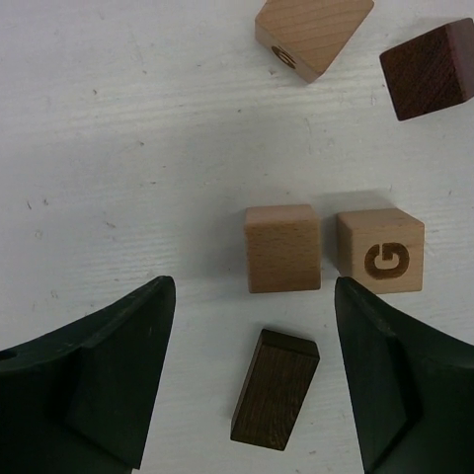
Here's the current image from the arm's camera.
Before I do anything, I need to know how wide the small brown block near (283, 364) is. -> roughly 0.031 m
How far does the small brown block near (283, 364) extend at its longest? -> roughly 0.061 m
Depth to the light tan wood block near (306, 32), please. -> roughly 0.133 m
